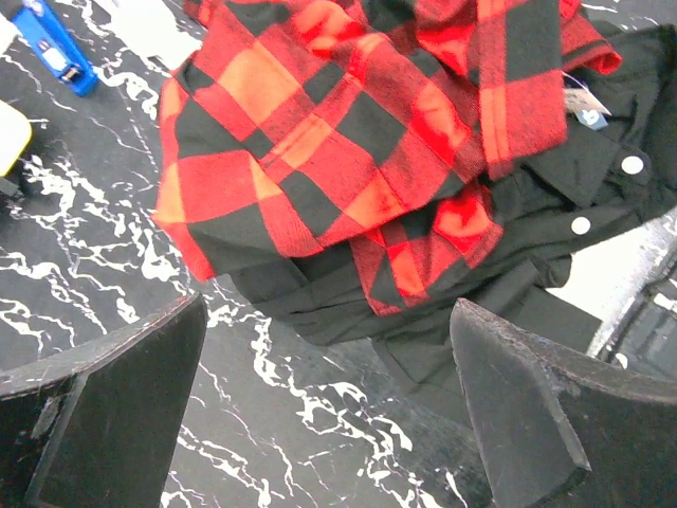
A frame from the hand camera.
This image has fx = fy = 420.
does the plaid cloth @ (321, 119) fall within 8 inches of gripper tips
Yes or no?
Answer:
yes
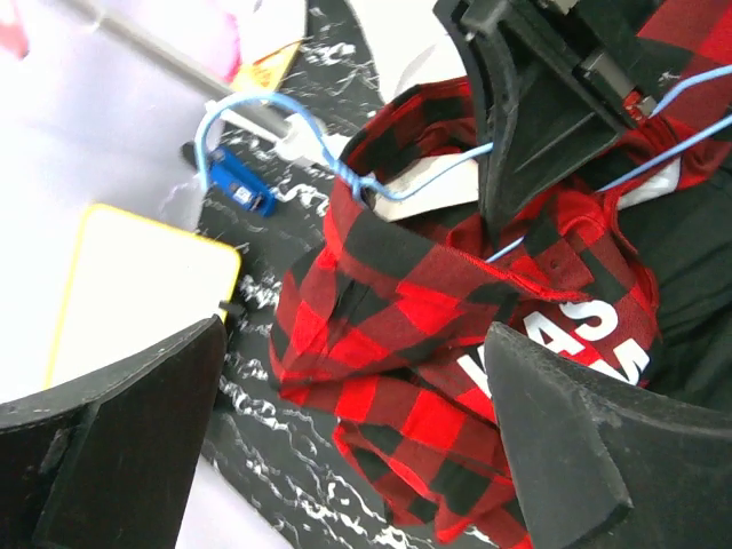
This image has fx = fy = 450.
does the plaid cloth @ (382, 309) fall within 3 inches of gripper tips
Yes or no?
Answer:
no
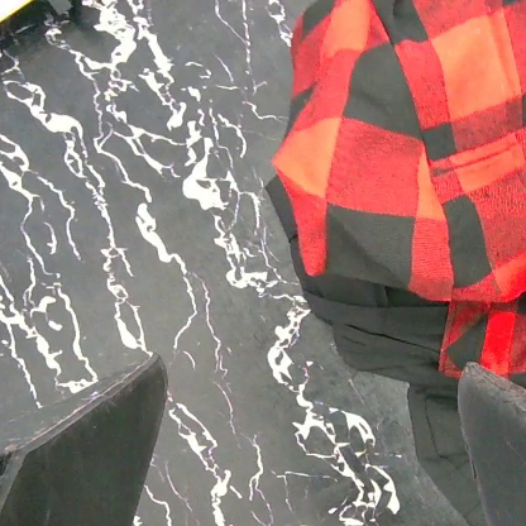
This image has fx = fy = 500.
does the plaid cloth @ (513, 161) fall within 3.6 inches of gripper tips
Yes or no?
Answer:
no
